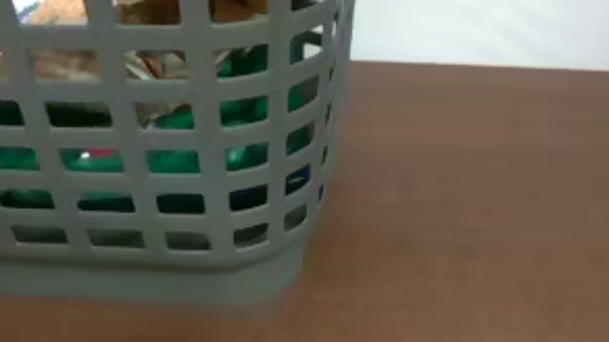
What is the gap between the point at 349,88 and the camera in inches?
22.42

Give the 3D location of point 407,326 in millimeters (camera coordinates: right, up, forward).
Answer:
(52, -77, 337)

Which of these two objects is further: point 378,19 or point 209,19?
point 378,19

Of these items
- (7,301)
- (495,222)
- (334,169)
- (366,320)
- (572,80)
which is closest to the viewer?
(366,320)

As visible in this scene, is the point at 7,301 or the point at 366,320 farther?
the point at 7,301

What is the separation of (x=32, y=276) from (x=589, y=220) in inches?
12.36

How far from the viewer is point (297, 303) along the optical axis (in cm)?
35.4

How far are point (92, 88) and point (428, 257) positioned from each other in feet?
0.676

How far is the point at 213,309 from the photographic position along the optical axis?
1.155 ft

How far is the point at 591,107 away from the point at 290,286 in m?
0.308

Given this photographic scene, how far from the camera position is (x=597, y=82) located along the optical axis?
56.3 centimetres

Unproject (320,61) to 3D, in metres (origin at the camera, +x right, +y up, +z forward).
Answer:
(0.007, 0.046, 0.280)

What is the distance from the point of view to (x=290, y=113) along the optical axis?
284mm

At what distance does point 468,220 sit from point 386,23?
0.824ft

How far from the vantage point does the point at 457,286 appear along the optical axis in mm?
358

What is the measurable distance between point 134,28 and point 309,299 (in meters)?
0.173

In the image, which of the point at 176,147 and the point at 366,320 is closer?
the point at 176,147

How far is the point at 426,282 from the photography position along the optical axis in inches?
14.28

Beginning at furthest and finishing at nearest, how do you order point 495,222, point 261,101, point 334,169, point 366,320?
point 334,169
point 495,222
point 366,320
point 261,101

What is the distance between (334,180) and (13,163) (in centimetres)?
20.7

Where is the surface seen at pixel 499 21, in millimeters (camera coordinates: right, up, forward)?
(173, 132, 579)

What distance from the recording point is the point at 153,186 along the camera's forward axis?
0.296 m

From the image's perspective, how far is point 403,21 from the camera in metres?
0.594
